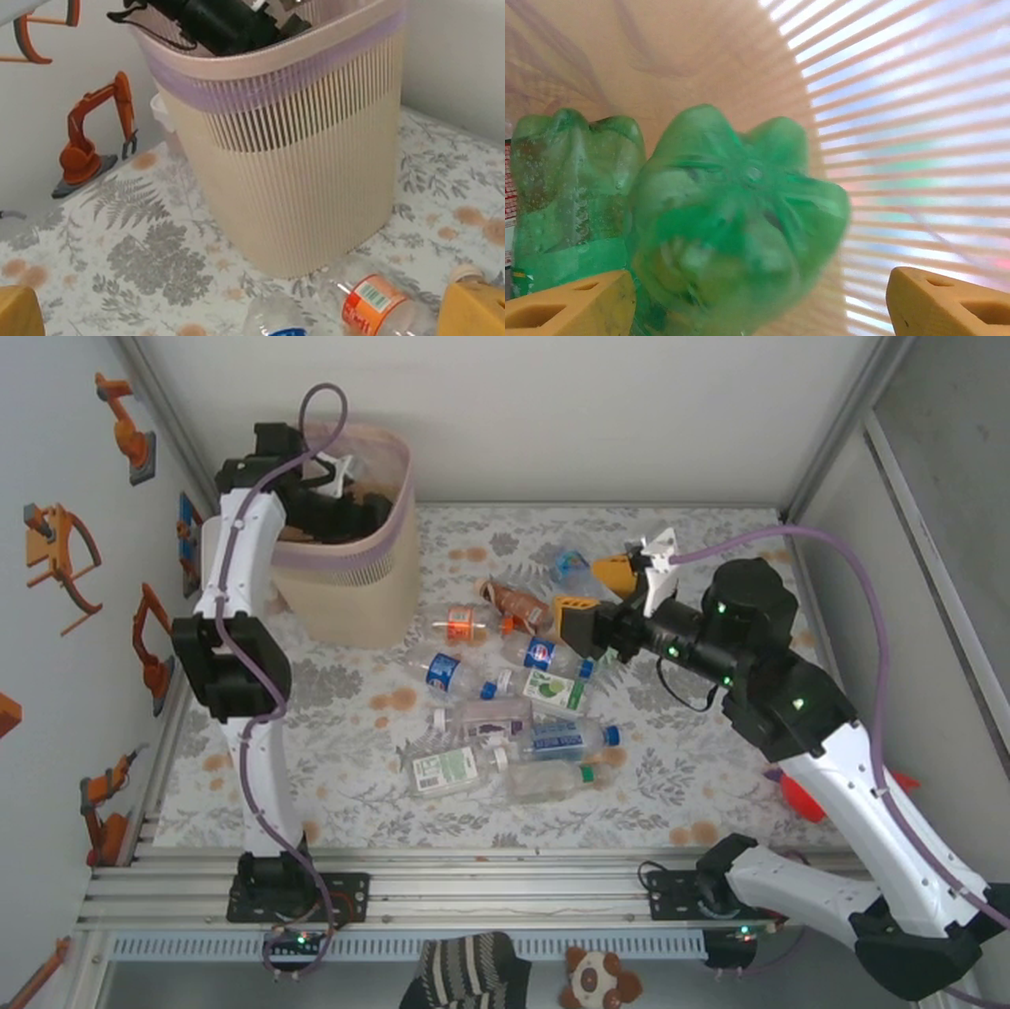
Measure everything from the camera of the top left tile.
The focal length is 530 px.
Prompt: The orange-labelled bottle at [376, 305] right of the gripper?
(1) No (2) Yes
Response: (2)

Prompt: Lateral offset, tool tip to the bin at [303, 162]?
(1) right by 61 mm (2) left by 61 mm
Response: (1)

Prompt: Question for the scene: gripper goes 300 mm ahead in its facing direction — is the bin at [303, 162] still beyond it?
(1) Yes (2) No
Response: (1)

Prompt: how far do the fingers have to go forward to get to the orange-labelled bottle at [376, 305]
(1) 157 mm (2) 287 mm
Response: (2)

